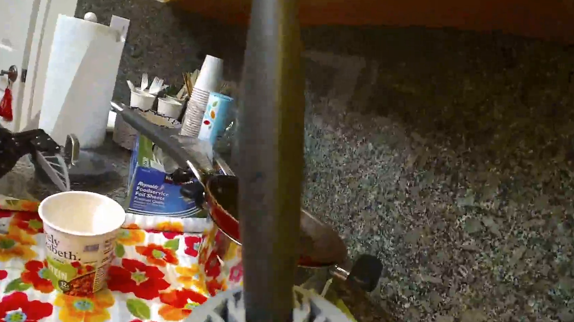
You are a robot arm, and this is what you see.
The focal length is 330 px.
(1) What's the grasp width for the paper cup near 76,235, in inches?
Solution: 2.9 in
